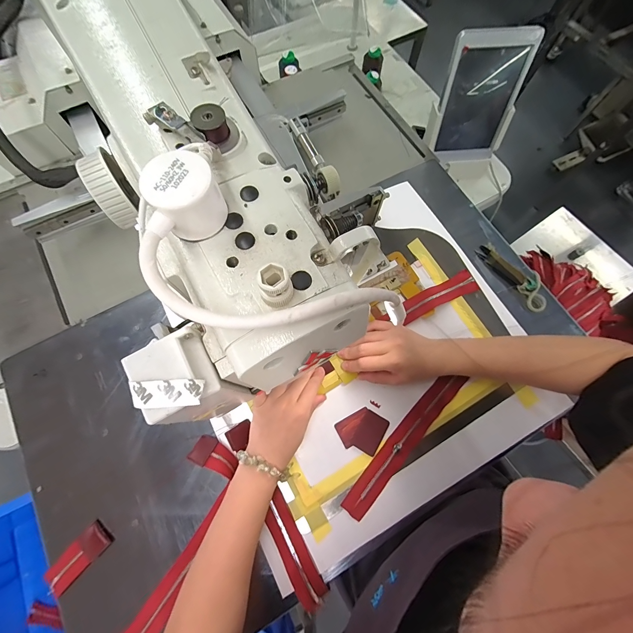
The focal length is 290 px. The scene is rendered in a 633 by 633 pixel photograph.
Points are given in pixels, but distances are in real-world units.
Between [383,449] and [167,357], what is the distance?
31.5 cm

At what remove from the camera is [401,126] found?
1.906 ft

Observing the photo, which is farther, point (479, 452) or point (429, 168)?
point (429, 168)

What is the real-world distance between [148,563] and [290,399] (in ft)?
0.861

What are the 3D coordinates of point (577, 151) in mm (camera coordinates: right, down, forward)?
(1471, -930, 1630)

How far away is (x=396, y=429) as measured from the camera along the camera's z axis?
39.4 centimetres

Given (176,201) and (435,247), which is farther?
(435,247)

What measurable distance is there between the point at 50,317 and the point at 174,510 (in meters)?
0.345

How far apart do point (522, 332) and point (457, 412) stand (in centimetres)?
16.0

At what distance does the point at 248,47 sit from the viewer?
21.16 inches

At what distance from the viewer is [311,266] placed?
179 mm

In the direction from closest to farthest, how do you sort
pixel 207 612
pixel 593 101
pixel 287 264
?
1. pixel 287 264
2. pixel 207 612
3. pixel 593 101

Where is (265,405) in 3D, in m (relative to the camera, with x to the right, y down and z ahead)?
(-0.063, 0.110, 0.355)

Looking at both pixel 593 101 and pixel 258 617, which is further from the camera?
pixel 593 101

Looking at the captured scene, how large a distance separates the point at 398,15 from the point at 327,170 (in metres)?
1.747

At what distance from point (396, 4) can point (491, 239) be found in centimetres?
159.5

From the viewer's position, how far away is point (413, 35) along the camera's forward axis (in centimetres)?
131.4

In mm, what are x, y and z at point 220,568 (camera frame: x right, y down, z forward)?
(-95, 250, 287)

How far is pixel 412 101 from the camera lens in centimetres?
78.1

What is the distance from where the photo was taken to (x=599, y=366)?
330 mm

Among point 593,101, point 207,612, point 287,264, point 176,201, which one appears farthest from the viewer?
point 593,101

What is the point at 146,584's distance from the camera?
345 millimetres

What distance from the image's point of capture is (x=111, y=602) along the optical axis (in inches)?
13.24
